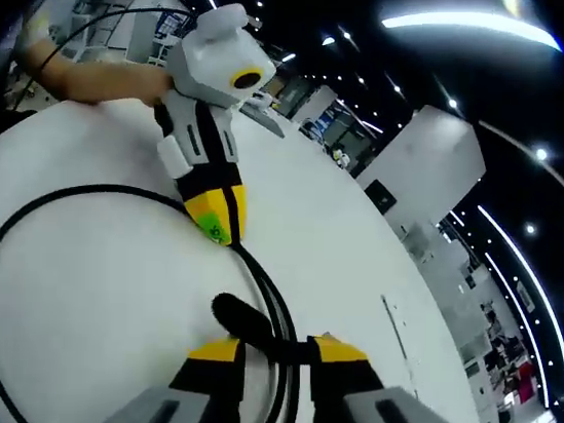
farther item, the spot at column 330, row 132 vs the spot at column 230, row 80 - the spot at column 330, row 132
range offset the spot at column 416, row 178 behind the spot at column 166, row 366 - 251.1 cm
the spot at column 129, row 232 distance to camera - 12.4 cm
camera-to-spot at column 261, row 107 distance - 95.2 cm
